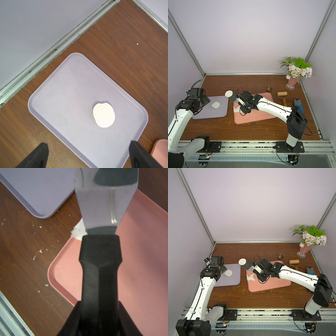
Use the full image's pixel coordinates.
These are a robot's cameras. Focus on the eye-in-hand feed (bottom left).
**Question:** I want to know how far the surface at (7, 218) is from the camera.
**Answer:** Depth: 25.7cm.

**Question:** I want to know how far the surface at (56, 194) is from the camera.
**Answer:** Depth: 24.1cm.

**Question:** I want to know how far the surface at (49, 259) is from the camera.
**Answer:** Depth: 23.6cm.

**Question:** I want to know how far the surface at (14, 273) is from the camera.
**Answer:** Depth: 24.8cm.

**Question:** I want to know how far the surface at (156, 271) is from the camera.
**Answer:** Depth: 20.0cm.

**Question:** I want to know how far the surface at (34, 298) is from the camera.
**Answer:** Depth: 23.8cm.

